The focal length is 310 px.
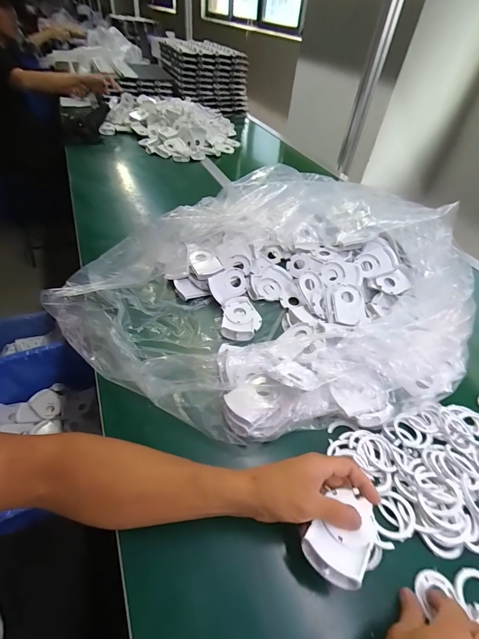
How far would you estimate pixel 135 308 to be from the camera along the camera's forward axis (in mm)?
573

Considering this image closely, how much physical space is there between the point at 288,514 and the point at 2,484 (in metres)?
0.278

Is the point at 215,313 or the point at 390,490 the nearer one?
the point at 390,490

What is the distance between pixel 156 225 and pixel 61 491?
0.442m

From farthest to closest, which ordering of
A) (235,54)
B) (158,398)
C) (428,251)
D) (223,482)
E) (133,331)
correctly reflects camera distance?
1. (235,54)
2. (428,251)
3. (133,331)
4. (158,398)
5. (223,482)

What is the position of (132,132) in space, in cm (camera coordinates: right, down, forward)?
(-46.9, -81.8, 136.2)

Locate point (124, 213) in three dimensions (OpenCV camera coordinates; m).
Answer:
(-0.311, -0.288, 0.843)

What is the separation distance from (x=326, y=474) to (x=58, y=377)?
84.6cm

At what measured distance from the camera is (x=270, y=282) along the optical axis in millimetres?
652

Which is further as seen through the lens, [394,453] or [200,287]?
[200,287]

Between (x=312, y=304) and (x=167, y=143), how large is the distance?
3.300 ft

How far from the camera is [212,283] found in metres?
0.614

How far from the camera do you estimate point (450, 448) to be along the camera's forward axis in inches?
16.82

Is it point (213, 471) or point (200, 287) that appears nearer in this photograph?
point (213, 471)

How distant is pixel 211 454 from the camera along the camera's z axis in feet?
1.389

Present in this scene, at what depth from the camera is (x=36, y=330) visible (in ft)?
4.452

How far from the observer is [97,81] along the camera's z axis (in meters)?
1.447

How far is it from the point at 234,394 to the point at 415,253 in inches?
19.18

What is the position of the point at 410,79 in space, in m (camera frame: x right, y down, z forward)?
(0.698, -0.978, 1.270)

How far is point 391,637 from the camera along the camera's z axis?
0.269 meters

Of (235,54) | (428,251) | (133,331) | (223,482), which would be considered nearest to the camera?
(223,482)

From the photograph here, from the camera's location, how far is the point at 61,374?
910 mm

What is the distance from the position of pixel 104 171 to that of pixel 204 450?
1040 millimetres
